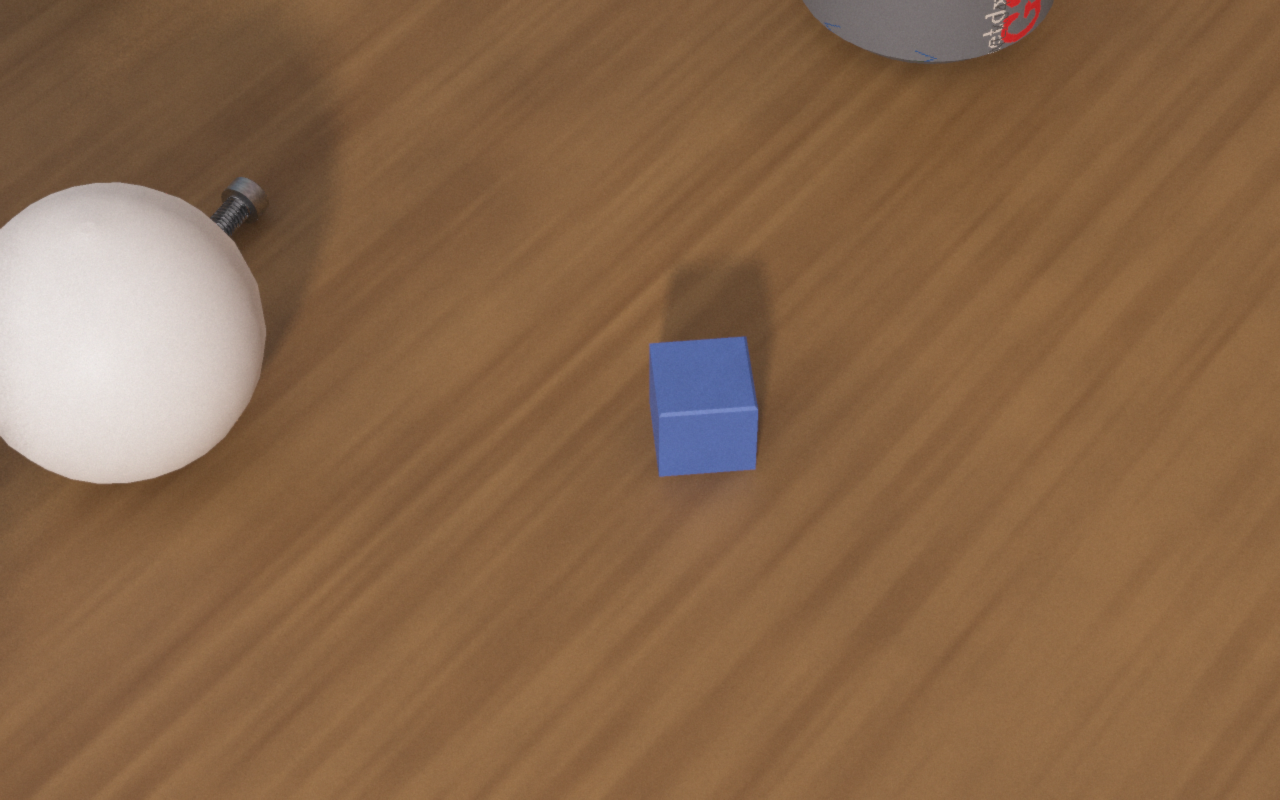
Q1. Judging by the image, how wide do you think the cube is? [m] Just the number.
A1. 0.02

